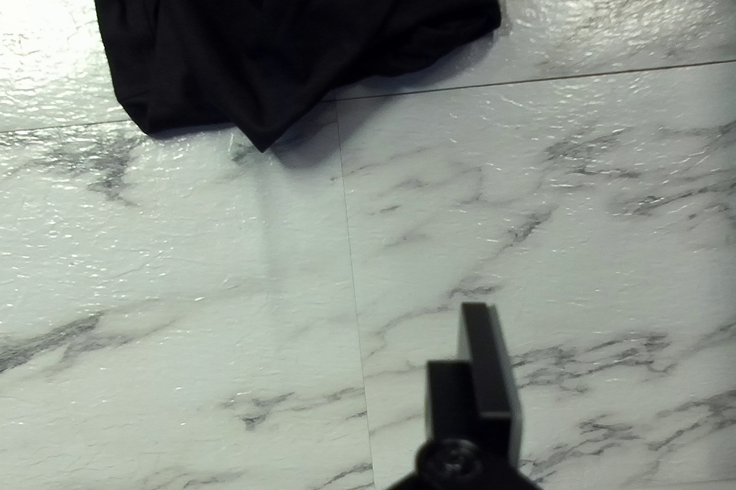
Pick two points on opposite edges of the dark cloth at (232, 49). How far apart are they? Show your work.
True size ≈ 21.4 cm
Edges: (105, 49), (451, 49)
Apparent size = 451 - 105 = 346 px
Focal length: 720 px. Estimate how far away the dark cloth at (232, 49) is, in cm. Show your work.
Depth = focal length * true size / apparent size = 720 * 21.4 / 346 = 44.5 cm
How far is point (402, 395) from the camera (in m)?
0.484
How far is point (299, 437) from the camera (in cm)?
48.9
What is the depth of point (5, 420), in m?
0.484
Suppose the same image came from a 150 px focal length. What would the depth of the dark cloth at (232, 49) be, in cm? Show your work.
Depth = focal length * true size / apparent size = 150 * 21.4 / 346 = 9.3 cm
